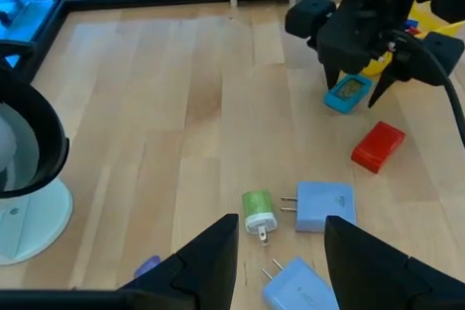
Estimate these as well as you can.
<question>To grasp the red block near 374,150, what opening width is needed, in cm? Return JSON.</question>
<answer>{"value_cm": 3.4}</answer>
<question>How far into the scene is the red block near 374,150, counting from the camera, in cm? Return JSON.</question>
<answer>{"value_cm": 35.8}</answer>
